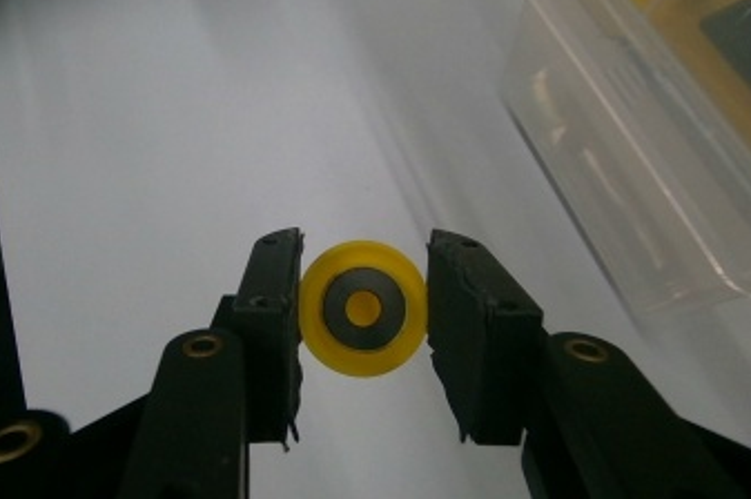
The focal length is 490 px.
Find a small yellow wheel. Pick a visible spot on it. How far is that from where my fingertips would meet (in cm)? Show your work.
Where the fingertips would meet: at (354, 259), depth ≈ 11.2 cm
Small yellow wheel: at (364, 292), depth ≈ 8.7 cm
Ahead = object depth - fingertip depth = 8.7 - 11.2 = -2.5 cm
Right of the fingertips ≈ 0.0 cm
Down from the fingertips ≈ 0.4 cm
Distance = sqrt(ahead^2 + right^2 + down^2) = sqrt((-2.5)^2 + 0.0^2 + 0.4^2) = 2.5 cm
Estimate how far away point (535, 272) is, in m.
0.204
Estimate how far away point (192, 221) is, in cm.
22.8
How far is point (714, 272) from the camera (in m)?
0.134
